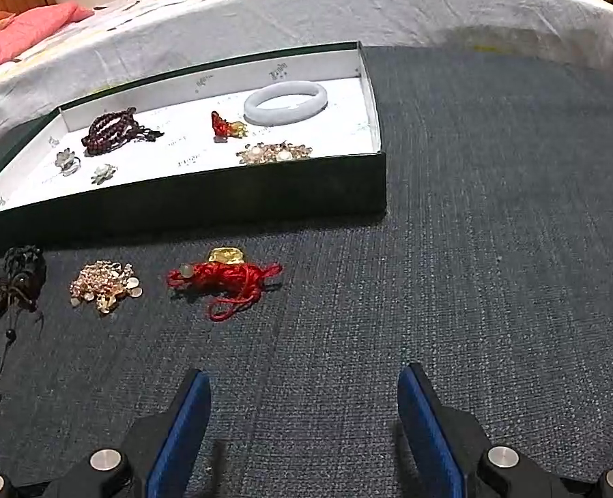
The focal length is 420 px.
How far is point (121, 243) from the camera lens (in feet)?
0.75

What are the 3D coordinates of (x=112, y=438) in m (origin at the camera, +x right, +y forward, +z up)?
(-0.076, 0.138, -0.073)

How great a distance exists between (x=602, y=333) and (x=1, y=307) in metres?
0.31

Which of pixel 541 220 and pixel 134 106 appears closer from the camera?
pixel 541 220

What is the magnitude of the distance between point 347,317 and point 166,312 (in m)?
0.08

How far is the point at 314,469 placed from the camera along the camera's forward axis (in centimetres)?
12.2

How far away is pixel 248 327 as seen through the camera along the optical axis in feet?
0.56

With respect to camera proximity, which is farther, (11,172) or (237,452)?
(11,172)

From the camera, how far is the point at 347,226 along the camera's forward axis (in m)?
0.21

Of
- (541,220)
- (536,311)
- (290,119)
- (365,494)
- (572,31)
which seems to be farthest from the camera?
(572,31)

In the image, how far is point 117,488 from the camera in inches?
2.59

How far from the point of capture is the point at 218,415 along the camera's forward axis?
0.467 feet

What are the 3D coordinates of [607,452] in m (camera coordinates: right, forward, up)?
(0.104, 0.103, -0.068)

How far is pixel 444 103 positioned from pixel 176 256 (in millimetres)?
234

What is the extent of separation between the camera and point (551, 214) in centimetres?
19.4

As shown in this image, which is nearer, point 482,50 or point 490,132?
point 490,132

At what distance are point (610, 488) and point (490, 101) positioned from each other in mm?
312

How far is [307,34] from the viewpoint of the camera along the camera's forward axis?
505 millimetres

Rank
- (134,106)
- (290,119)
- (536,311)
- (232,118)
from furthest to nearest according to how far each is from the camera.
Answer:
(134,106) > (232,118) > (290,119) > (536,311)

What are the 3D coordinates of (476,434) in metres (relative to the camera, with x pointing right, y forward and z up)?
(0.039, 0.082, -0.041)

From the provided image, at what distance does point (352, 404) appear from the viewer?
138 mm

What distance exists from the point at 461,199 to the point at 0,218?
285mm

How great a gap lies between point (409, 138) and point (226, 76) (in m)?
0.20
